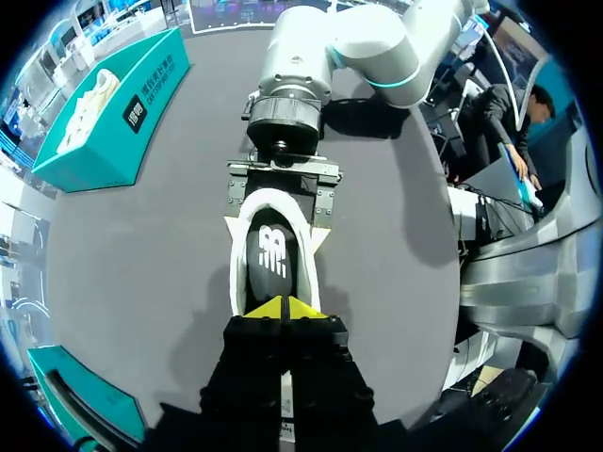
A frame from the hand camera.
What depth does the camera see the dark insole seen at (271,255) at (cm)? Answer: It's about 22 cm away.
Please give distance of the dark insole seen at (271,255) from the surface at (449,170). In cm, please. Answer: About 162 cm apart.
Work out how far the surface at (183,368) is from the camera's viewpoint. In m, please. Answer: It's 0.20 m away.
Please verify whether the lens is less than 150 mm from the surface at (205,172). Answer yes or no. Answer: no
